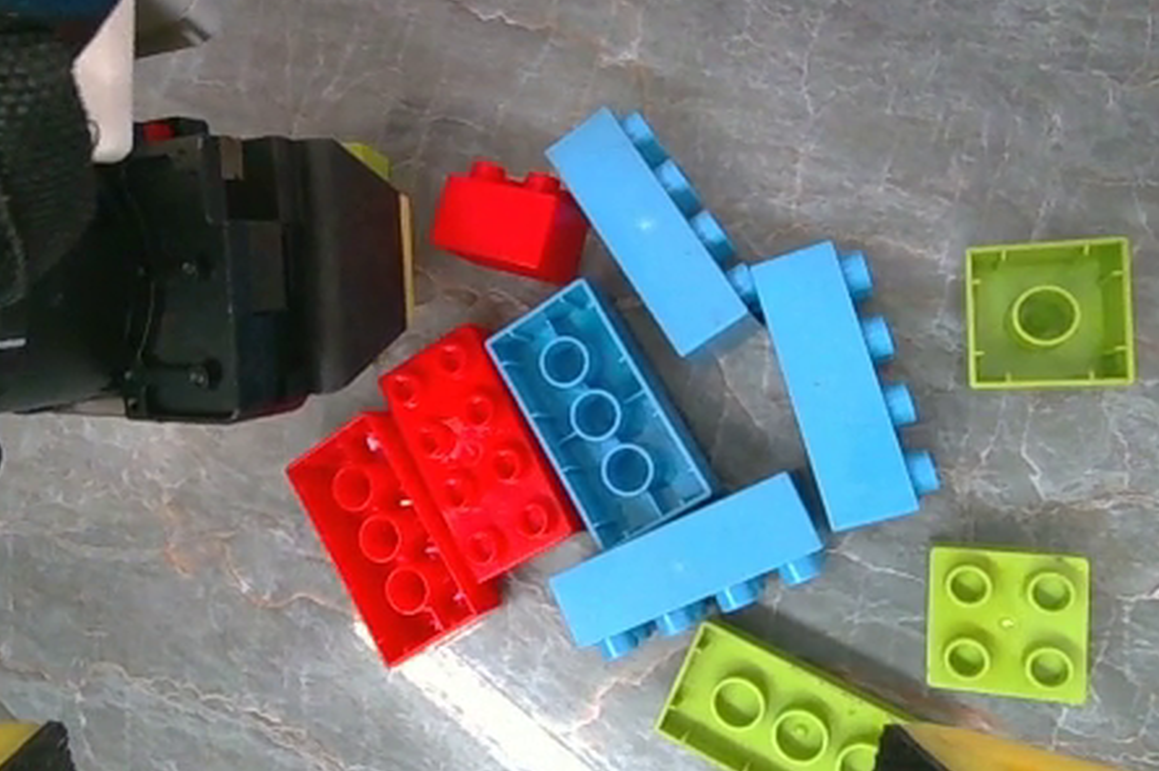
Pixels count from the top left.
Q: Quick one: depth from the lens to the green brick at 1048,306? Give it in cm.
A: 22.2 cm
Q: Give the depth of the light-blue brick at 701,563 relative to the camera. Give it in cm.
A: 23.7 cm
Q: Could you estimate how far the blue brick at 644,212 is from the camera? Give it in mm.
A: 247 mm
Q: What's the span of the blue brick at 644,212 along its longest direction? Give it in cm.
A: 6.5 cm
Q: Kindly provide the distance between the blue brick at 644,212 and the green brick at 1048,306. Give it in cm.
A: 9.2 cm
